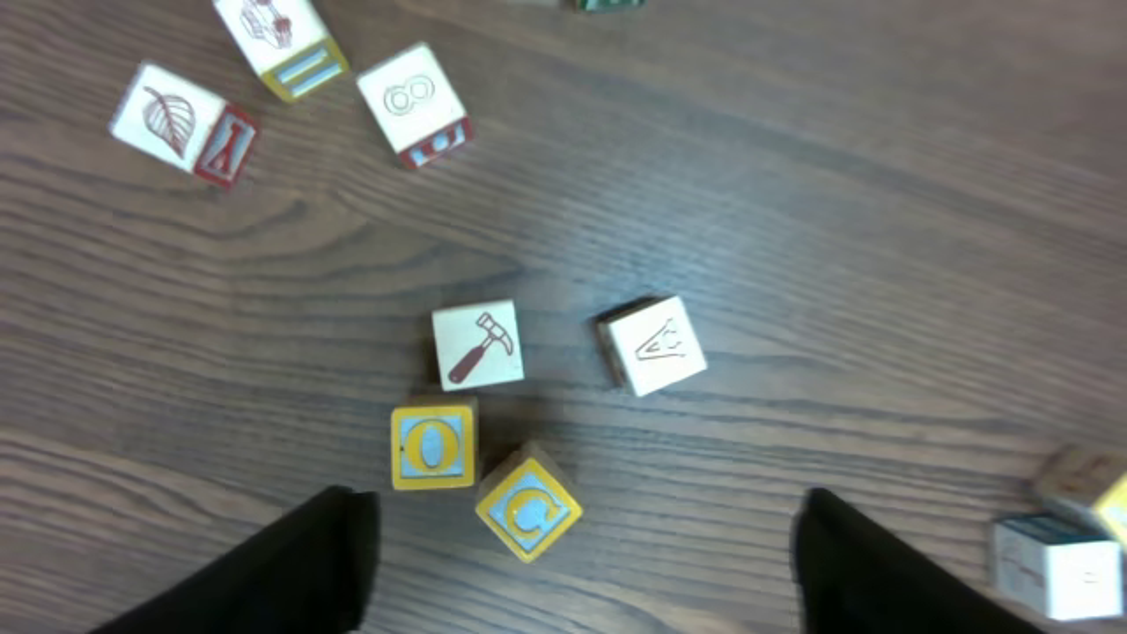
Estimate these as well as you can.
(1) In Hebrew reading order, which of the hammer cube at (476,328) or the top cube at (275,27) would be read first? Answer in JSON.
Solution: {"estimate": "the hammer cube"}
(2) If the camera image is displayed rotated a half-turn, which side, right or left, would the hammer cube at (476,328) be on relative to the top cube at (275,27)? Answer in JSON.
Solution: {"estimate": "left"}
